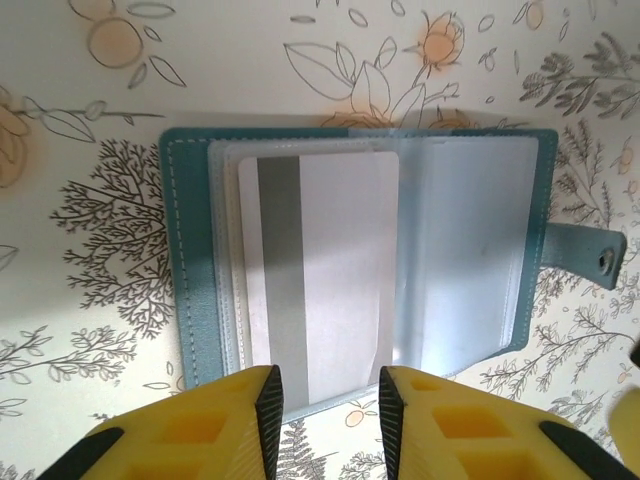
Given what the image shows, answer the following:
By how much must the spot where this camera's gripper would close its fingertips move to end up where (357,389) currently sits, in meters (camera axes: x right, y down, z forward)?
(0.011, 0.022, 0.053)

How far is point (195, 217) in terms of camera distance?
0.373 ft

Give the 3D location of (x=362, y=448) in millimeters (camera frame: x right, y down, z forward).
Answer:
(17, 91, 170)

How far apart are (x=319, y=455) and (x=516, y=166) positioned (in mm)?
143

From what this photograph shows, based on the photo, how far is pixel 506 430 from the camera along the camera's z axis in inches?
2.45

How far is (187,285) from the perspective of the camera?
4.66 inches

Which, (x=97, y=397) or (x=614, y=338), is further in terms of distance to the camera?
(x=614, y=338)

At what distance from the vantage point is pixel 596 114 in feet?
0.598

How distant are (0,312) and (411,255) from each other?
125mm

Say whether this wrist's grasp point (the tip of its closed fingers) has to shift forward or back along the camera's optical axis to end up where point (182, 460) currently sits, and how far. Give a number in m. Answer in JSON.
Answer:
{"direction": "back", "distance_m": 0.035}

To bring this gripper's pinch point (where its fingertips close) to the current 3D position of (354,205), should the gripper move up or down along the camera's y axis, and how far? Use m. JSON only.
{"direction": "up", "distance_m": 0.046}

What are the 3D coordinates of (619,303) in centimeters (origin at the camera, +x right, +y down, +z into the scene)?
(17.9, 3.8, 23.3)

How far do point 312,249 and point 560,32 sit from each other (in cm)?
14.0

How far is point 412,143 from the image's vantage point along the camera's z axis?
13.5 cm

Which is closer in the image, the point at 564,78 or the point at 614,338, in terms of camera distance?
the point at 564,78

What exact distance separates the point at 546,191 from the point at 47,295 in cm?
18.8

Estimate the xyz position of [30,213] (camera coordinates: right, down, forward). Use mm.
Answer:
(-75, -7, 99)

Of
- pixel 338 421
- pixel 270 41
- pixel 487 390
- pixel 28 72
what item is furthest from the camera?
pixel 487 390

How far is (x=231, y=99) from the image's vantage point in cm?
11.3

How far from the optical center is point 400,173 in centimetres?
13.2

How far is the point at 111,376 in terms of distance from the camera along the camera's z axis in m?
0.118

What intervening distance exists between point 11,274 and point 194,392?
6.4cm

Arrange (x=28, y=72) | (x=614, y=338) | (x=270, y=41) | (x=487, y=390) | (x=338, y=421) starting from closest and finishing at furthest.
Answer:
(x=28, y=72) → (x=270, y=41) → (x=338, y=421) → (x=487, y=390) → (x=614, y=338)

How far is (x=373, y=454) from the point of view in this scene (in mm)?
174

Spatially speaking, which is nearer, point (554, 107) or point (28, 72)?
point (28, 72)

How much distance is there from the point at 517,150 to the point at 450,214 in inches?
1.65

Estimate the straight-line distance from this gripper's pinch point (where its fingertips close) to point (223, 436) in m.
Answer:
0.037
